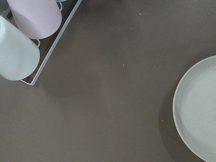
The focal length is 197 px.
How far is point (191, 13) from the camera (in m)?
0.39
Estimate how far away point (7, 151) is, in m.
0.39
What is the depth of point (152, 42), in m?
0.39
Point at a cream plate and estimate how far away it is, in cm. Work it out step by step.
Location: (200, 112)
Opposite edges: (197, 62), (197, 156)
Apparent size = 156 - 62 = 94 px
Real size ≈ 16.2 cm
Depth = focal length · real size / apparent size = 197 · 16.2 / 94 = 34.0 cm
